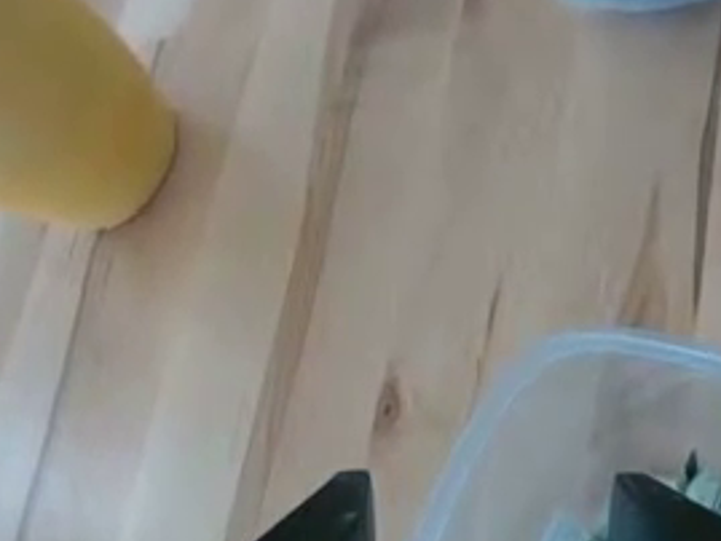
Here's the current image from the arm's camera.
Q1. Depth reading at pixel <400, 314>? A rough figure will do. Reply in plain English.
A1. The camera's distance to pixel <400, 314> comes out to 26 centimetres.

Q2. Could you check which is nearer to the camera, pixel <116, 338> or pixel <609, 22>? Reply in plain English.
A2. Looking at pixel <116, 338> and pixel <609, 22>, what sits nearer the lens is pixel <609, 22>.

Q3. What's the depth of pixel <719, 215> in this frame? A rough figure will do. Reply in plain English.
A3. In this image, the depth of pixel <719, 215> is roughly 22 centimetres.

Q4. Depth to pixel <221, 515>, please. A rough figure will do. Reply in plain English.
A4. In this image, the depth of pixel <221, 515> is roughly 26 centimetres.

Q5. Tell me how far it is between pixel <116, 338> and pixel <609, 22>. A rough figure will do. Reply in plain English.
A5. The distance of pixel <116, 338> from pixel <609, 22> is about 20 centimetres.

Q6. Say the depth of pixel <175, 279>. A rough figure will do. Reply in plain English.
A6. The camera's distance to pixel <175, 279> comes out to 32 centimetres.

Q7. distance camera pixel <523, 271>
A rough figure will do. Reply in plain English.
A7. Pixel <523, 271> sits 24 centimetres from the camera.

